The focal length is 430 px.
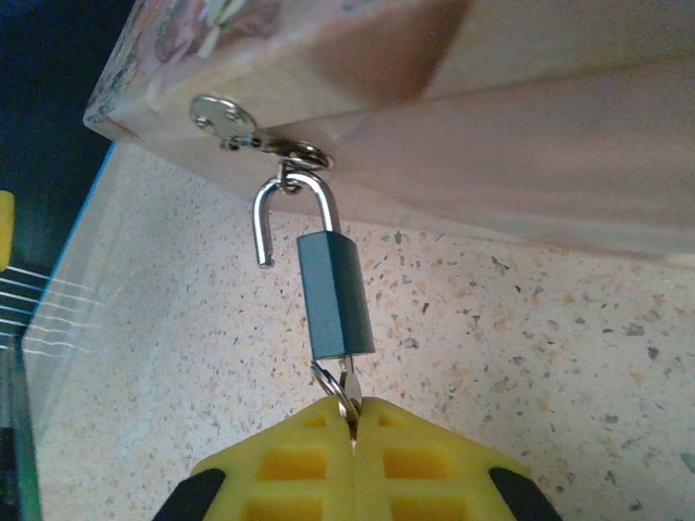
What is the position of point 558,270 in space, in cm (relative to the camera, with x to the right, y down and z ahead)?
(5.4, 0.2, 10.8)

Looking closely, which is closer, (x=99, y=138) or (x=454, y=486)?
(x=454, y=486)

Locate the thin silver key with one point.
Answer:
(349, 393)

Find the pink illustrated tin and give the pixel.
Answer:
(434, 88)

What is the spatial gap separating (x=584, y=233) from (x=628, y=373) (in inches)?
1.25

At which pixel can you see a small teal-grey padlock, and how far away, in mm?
(335, 299), 81 mm

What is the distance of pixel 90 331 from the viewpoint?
0.36m

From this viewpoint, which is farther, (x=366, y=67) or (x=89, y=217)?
(x=89, y=217)

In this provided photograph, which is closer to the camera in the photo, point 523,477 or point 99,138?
point 523,477

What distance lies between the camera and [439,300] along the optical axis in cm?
13.0

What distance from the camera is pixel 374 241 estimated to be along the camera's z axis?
158mm

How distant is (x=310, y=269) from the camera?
3.34 inches

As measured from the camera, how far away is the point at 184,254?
0.28m

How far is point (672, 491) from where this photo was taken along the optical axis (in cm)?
8.0

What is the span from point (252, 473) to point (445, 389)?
7.0 cm

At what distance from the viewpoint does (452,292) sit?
128mm

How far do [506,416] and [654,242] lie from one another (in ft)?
0.17

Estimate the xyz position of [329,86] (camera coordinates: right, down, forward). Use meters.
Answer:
(-0.003, -0.029, 0.069)

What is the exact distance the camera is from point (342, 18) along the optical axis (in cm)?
5.4

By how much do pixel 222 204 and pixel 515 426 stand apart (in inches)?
8.32
